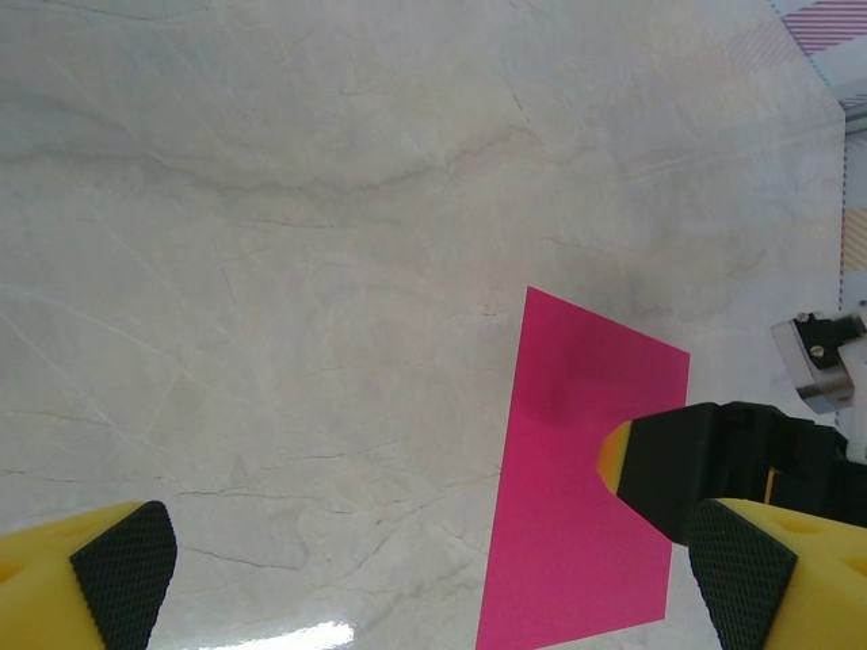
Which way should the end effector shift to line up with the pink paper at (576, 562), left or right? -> right
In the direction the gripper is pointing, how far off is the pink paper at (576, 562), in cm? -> 14.9
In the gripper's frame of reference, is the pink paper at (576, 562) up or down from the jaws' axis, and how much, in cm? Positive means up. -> -18.7
